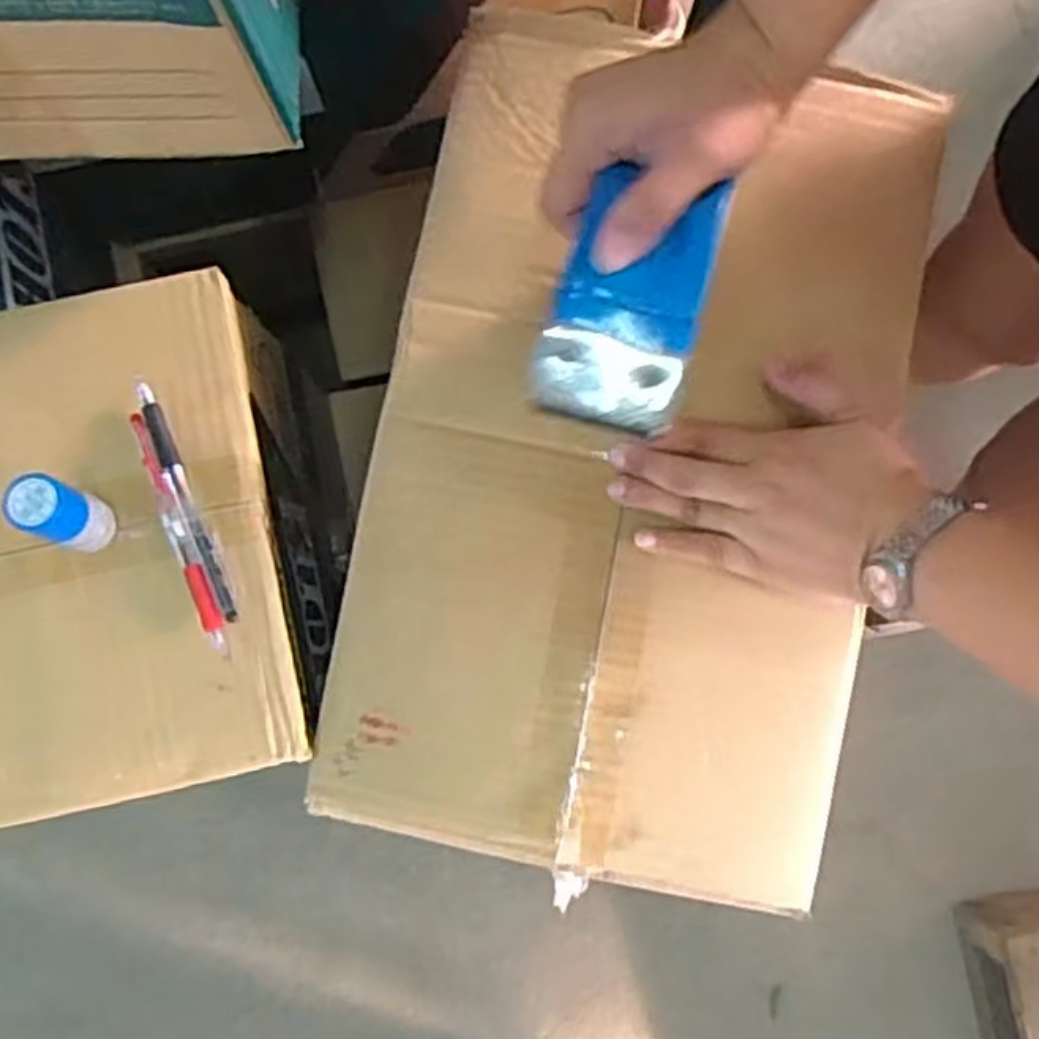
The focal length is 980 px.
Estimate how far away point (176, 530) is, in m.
0.500
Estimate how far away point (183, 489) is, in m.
0.501
